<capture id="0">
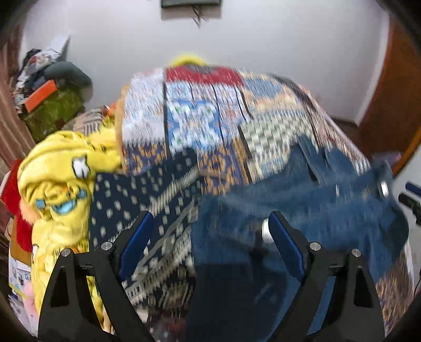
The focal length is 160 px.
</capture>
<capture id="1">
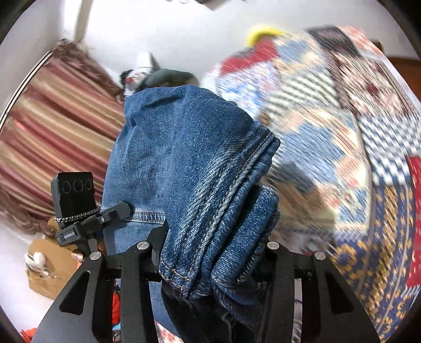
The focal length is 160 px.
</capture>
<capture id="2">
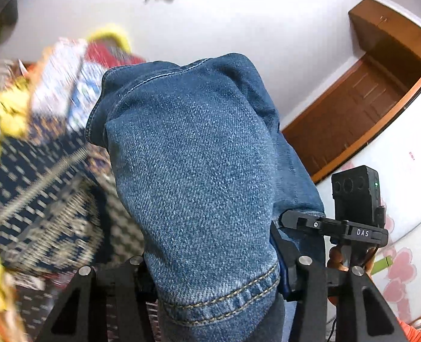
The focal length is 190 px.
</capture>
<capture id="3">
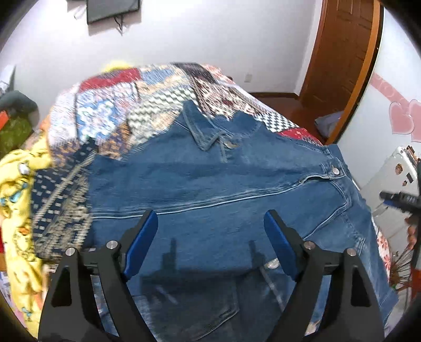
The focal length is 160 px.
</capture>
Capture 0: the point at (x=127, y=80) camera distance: 1015 millimetres.
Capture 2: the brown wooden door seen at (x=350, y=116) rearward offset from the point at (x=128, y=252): 1257 millimetres.
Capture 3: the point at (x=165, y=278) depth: 146 millimetres.
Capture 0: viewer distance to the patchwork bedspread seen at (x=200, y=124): 376 millimetres.
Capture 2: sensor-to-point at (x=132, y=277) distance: 73 millimetres.
